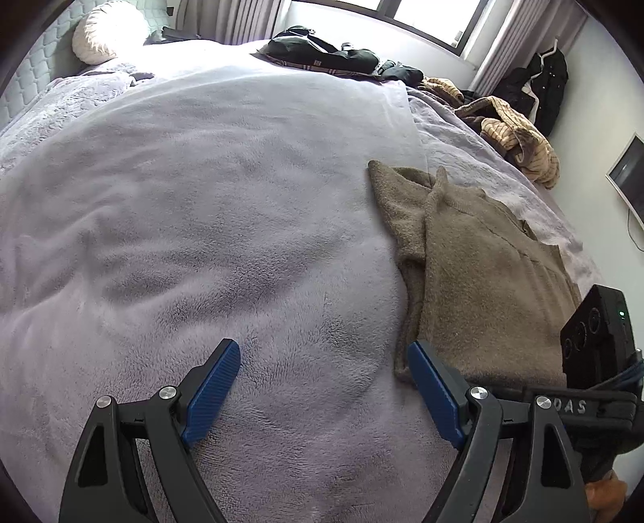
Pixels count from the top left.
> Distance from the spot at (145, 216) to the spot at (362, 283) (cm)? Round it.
Straight line: 17 cm.
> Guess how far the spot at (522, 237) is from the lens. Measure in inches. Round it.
12 in or so.
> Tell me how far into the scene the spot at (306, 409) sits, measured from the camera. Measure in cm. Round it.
12 cm from the camera.
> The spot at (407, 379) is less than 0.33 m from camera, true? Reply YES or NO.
YES
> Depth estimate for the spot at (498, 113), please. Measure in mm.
Roughly 563 mm from the viewpoint.
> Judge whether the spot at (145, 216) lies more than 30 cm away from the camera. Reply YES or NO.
NO
